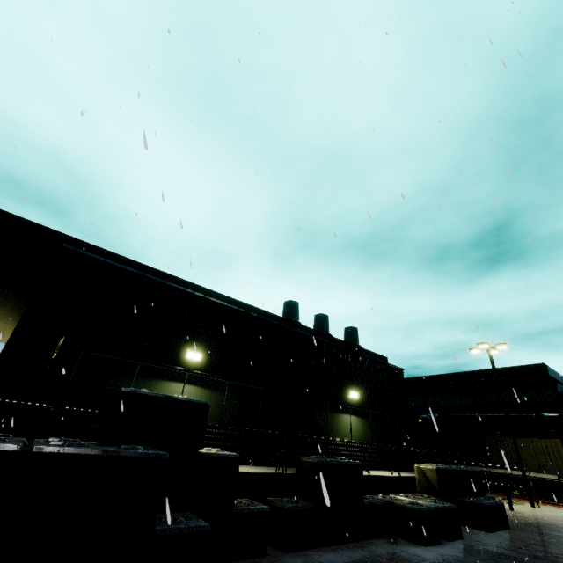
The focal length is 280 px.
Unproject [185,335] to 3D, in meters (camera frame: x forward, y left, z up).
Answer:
(9.41, 3.22, -1.81)

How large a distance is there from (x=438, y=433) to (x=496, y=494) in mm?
12398

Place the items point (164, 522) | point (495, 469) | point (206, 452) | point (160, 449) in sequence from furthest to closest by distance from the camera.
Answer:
1. point (495, 469)
2. point (206, 452)
3. point (160, 449)
4. point (164, 522)

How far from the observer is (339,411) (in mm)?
12688

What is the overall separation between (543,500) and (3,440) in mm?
30266

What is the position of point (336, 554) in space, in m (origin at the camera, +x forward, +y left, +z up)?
(6.55, -1.28, -6.35)

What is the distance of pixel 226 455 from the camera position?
20.8ft

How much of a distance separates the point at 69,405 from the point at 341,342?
21.4 metres

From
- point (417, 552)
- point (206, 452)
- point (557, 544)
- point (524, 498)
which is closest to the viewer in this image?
point (206, 452)

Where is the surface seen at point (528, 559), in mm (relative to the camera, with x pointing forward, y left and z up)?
(7473, -6550, -7391)

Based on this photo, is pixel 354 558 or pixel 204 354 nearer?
pixel 354 558

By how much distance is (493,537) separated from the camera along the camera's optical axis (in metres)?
9.32

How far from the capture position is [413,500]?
9594mm

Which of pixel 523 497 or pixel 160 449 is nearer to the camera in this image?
pixel 160 449

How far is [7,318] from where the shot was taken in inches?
503

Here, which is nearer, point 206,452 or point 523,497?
point 206,452

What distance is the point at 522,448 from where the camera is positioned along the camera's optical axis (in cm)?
2308

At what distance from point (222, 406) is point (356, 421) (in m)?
7.02

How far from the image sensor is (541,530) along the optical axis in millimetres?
11172

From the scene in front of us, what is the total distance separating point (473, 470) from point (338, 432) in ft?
21.4

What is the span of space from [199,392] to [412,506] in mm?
7299

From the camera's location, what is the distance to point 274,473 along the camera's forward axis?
7.90 metres

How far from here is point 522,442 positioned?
23.2 metres
